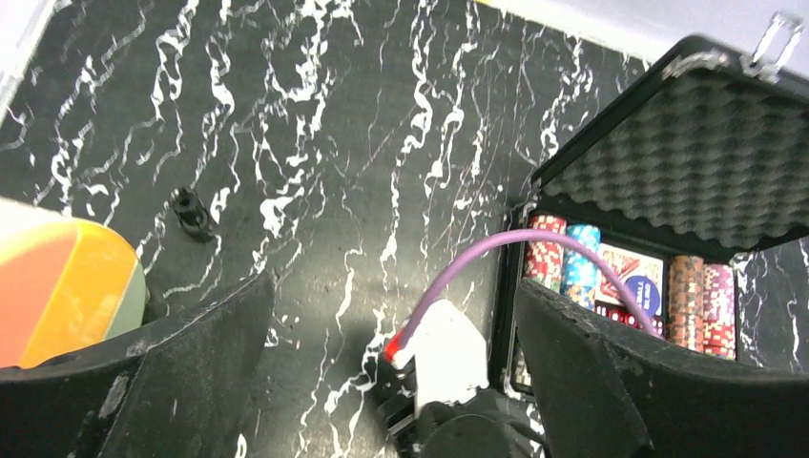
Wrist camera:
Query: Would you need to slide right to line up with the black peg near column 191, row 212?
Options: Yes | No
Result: No
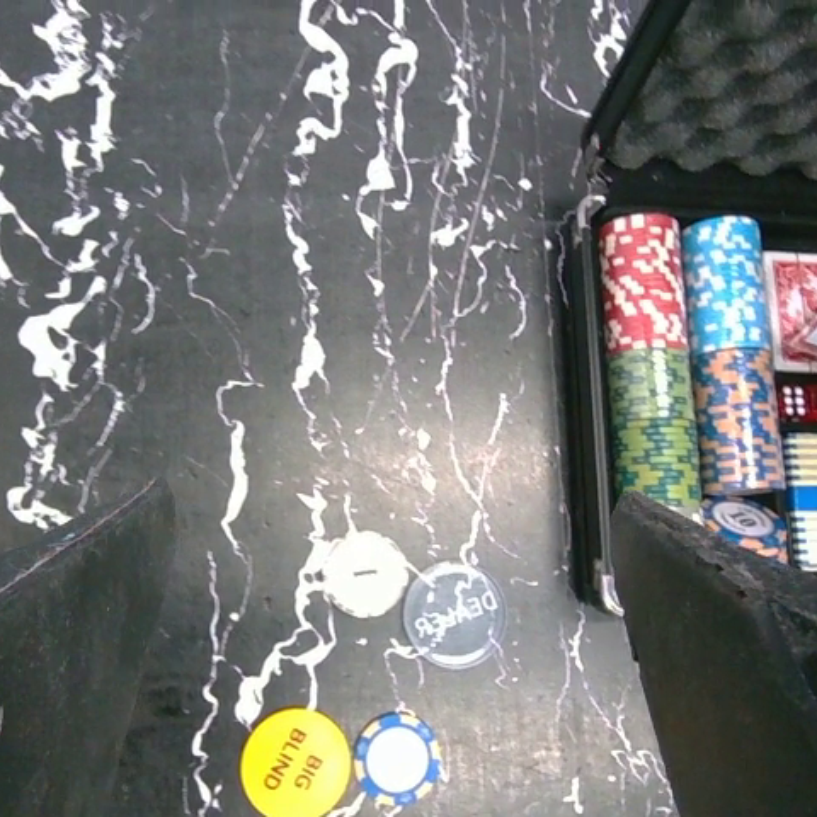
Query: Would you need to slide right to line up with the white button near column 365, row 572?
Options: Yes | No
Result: No
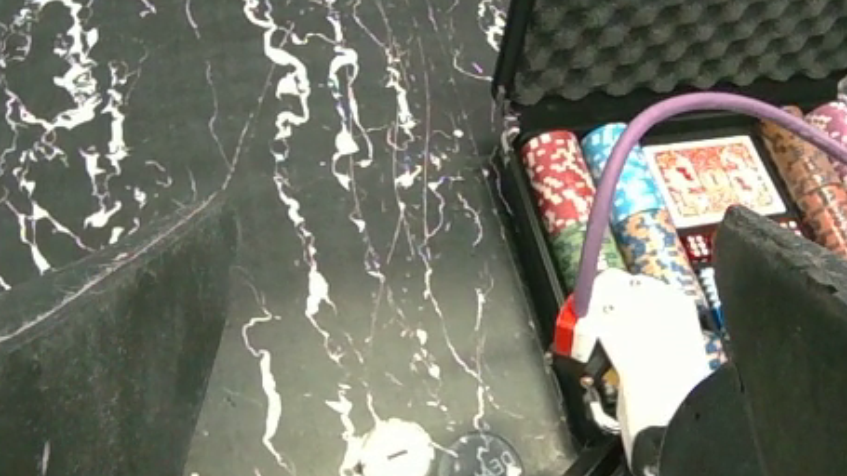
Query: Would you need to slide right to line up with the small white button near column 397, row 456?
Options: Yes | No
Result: No
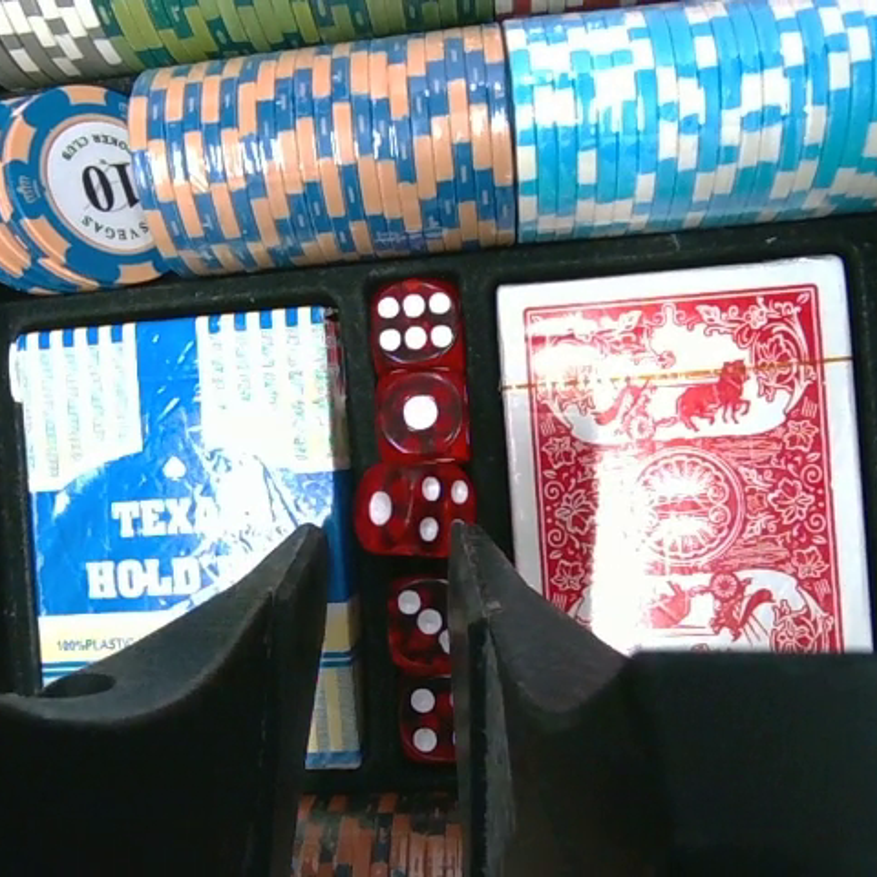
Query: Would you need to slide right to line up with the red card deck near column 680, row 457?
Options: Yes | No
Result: Yes
